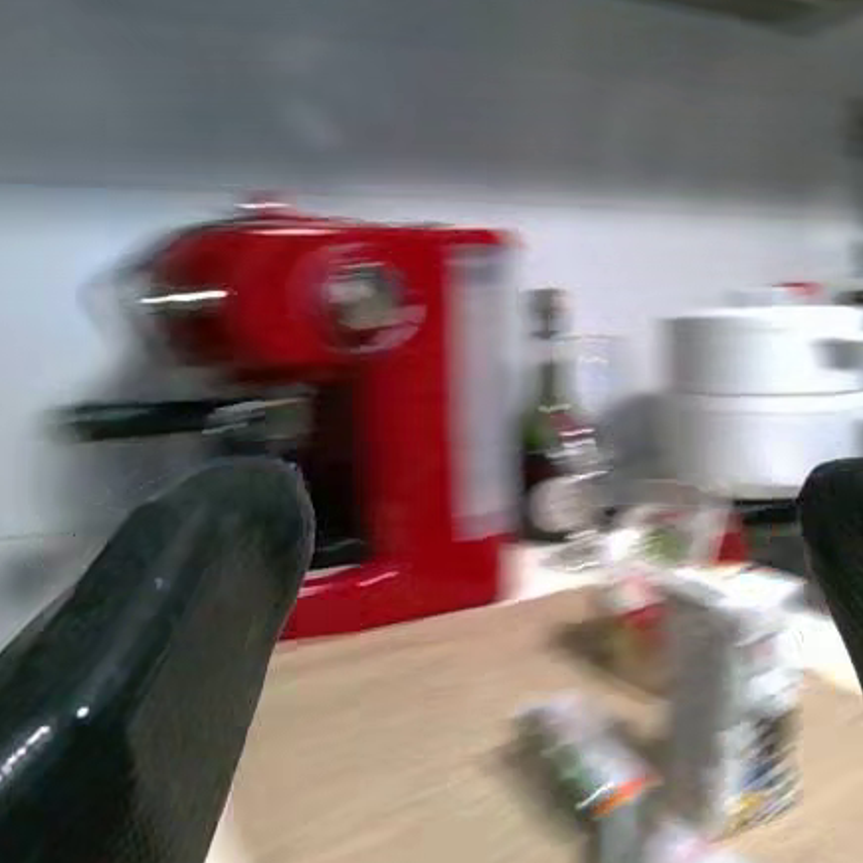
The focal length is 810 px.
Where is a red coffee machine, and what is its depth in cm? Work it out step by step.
Pixel: (357, 331)
Opposite edges: (74, 421), (507, 417)
Apparent span = √((507 − 74)² + (421 − 417)²) = 433 px
Actual span ≈ 30.3 cm
Distance = focal length × actual span / apparent span = 810 × 30.3 / 433 = 56.7 cm
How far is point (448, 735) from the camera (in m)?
0.401
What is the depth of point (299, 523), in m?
0.095
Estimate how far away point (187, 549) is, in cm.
7.0
